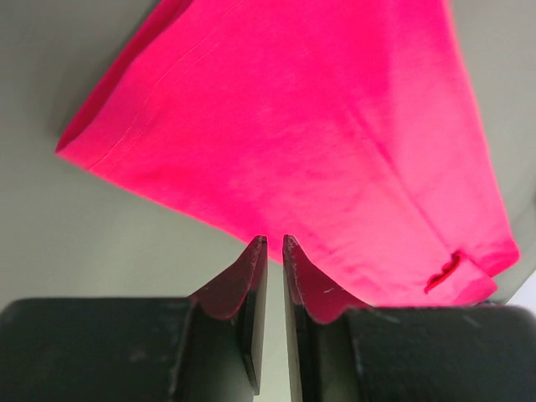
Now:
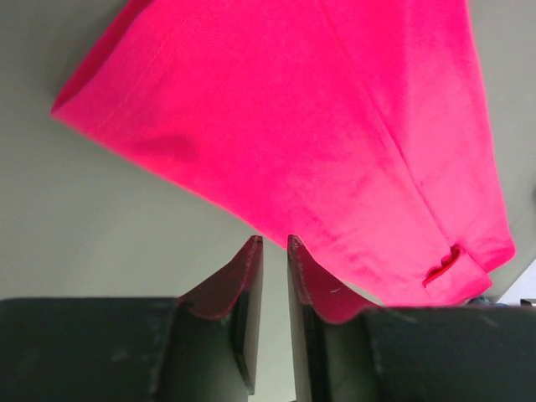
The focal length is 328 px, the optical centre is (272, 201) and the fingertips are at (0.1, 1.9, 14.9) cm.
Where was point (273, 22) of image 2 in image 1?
[260, 57]
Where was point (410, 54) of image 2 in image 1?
[398, 77]
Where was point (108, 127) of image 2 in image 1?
[107, 163]
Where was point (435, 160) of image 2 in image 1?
[429, 172]
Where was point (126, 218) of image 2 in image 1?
[127, 242]
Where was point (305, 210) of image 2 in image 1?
[300, 226]
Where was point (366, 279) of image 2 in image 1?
[365, 289]
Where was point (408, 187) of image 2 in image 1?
[402, 199]
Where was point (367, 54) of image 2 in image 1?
[354, 79]
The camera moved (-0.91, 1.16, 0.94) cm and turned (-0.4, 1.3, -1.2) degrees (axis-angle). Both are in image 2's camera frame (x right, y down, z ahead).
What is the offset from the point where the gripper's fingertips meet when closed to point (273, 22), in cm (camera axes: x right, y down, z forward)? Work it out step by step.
Same point in image 1: (260, 57)
Lens distortion: small
With the camera's turn undone = (260, 57) rotated by (0.4, -1.3, 1.2) degrees = (256, 54)
Disparity in y = 54 - 22 = 32 px
Pixels from centre = 54 - 201 = -147 px
Depth = (focal length * move down - pixels from centre * move ahead) / disparity = (328 * 1.16 - (-147) * 0.94) / 32 = (380.48 - (-138.18)) / 32 = 518.66 / 32 = 16.2 cm
Right of the camera = (x - centre x) * depth / focal length = (273 - 272) * 16.2 / 328 = 0.0 cm
Down from the camera = (y - centre y) * depth / focal length = (22 - 201) * 16.2 / 328 = -8.8 cm
From the fingertips = (right, down, depth) - fingertips = (0.0, -8.8, 16.2) - (0.1, 1.9, 14.9) = (-0.1, -10.7, 1.3) cm
Between the fingers? no
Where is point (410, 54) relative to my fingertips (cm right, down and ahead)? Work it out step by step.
Same point in image 1: (398, 77)
Lens distortion: small
With the camera's turn undone = (398, 77) rotated by (0.4, -1.3, 1.2) degrees = (392, 78)
Disparity in y = 78 - 54 = 24 px
Pixels from centre = 78 - 201 = -123 px
Depth = (focal length * move down - pixels from centre * move ahead) / disparity = (328 * 1.16 - (-123) * 0.94) / 24 = (380.48 - (-115.62)) / 24 = 496.1 / 24 = 20.7 cm
Right of the camera: about 8.8 cm
Down from the camera: about -9.4 cm
From the fingertips = (right, down, depth) - fingertips = (8.8, -9.4, 20.7) - (0.1, 1.9, 14.9) = (8.7, -11.3, 5.8) cm
Between the fingers? no
